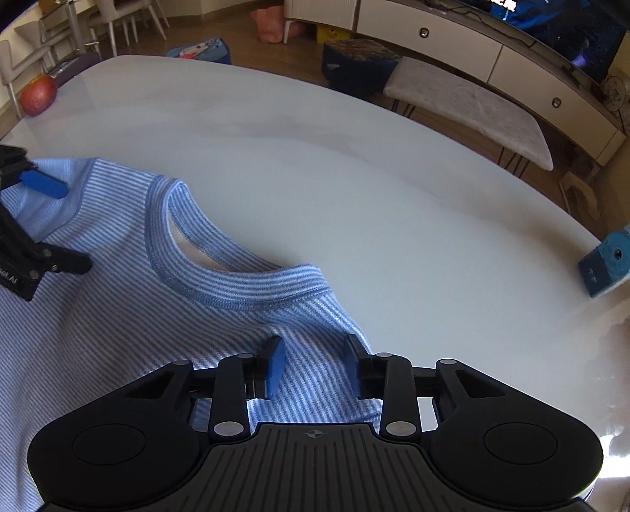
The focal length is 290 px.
1. Could you work out the distance between point (524, 386) and point (395, 318)? Answer in m.
0.113
2. Could you work out the distance between point (551, 362) and point (286, 50)? Answer in m.
1.755
3. Could you work out the distance between point (449, 327) and point (206, 108)? Answer in m.
0.321
4. Estimate how far from the lens point (286, 50) is. Answer in m.
1.281
5. What's the depth to point (247, 69)? Answer in m.
0.326
6. is point (206, 108) nearer to camera compared to point (551, 362)
(yes/no)
no
